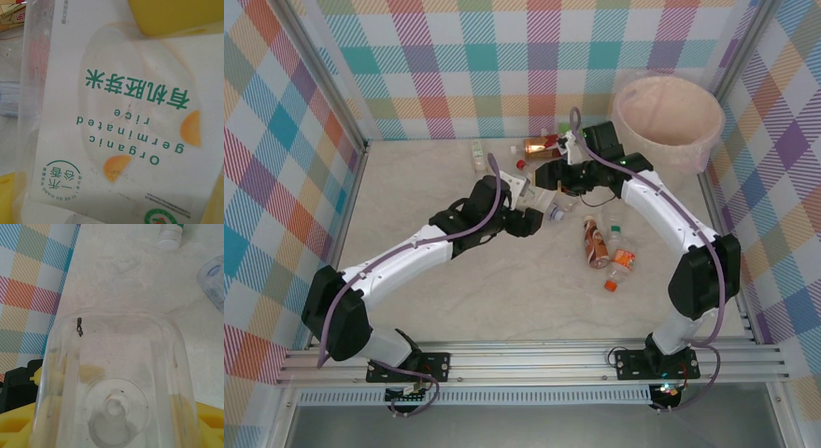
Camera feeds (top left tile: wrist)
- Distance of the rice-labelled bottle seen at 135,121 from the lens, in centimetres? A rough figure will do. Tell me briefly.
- Somewhere near 6 cm.
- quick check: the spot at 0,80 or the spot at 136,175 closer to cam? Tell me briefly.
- The spot at 136,175.
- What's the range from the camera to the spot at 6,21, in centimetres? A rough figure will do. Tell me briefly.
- Around 32 cm.
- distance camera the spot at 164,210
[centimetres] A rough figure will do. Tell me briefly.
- That's 6 cm.
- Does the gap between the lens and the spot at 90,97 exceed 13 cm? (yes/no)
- No
